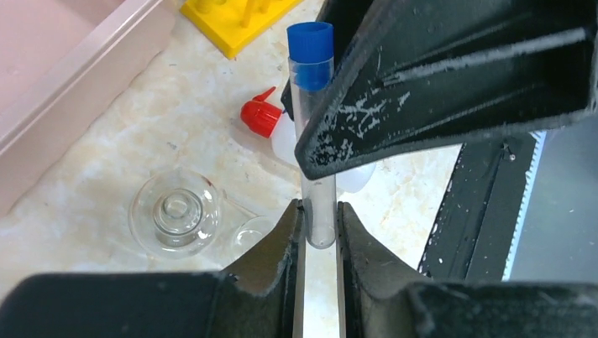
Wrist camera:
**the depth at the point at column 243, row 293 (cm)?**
4.2 centimetres

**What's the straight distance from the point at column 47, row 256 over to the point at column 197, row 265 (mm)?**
126 millimetres

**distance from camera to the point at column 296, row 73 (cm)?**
10.2 centimetres

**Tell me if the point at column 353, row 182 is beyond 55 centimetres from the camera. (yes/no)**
No

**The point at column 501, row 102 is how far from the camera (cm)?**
9.8 centimetres

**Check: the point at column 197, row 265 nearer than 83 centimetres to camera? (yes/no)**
Yes

